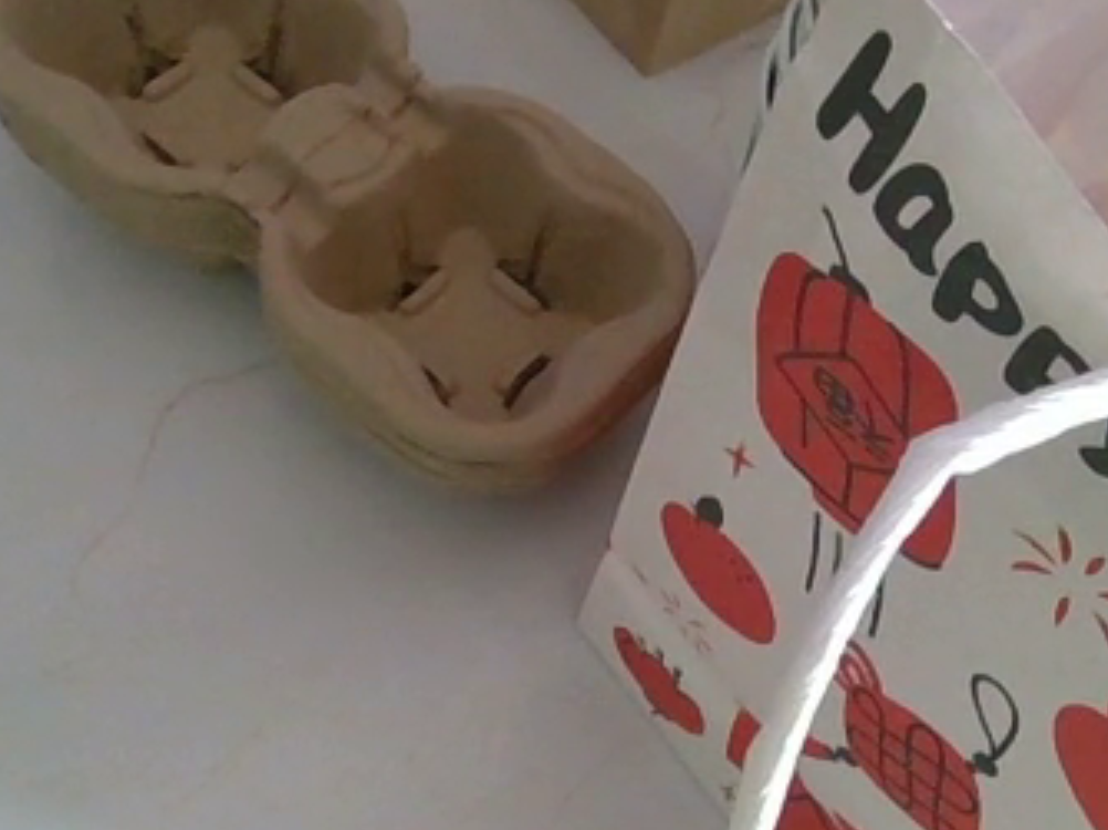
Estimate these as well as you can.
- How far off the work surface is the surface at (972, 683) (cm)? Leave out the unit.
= 15.8
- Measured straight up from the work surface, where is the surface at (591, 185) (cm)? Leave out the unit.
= 6.7
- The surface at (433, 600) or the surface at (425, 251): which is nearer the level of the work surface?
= surface at (433, 600)
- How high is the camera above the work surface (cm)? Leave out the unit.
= 36.0
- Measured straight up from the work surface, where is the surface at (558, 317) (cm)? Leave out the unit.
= 3.1
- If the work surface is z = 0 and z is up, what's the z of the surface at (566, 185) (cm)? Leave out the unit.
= 6.6
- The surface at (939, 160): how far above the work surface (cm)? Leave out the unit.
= 24.7
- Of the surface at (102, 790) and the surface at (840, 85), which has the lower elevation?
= surface at (102, 790)
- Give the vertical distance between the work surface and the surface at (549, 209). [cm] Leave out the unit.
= 5.6
